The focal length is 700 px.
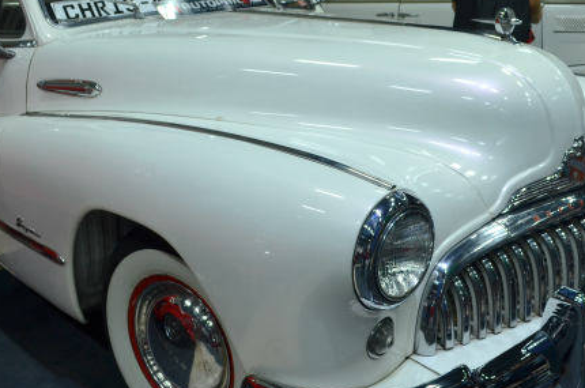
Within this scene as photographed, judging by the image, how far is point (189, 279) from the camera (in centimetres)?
169

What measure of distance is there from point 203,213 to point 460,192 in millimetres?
592

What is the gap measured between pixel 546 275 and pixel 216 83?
103 centimetres

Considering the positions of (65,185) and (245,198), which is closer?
(245,198)

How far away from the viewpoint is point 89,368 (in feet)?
7.96

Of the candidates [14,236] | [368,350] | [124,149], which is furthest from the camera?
[14,236]

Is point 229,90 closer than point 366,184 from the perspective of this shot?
No

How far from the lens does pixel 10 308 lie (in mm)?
2873

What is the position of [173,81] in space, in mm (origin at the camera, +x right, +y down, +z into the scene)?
(-355, -337, 2093)

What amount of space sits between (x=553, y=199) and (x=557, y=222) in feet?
0.21

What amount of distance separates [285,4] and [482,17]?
1.11 meters

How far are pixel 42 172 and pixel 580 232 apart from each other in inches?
59.1

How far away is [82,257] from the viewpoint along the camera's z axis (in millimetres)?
2077

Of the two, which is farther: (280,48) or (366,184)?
(280,48)

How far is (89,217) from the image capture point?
2001mm

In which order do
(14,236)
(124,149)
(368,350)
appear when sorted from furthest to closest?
(14,236) > (124,149) > (368,350)

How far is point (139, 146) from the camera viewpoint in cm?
181

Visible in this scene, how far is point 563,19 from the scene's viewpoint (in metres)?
5.02

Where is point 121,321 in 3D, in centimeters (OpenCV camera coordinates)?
(-48, 36, 200)

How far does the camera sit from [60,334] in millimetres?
2654

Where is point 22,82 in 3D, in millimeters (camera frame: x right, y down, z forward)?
(-925, -382, 2400)

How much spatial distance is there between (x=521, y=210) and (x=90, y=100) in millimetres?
1338

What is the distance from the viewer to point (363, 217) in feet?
4.58
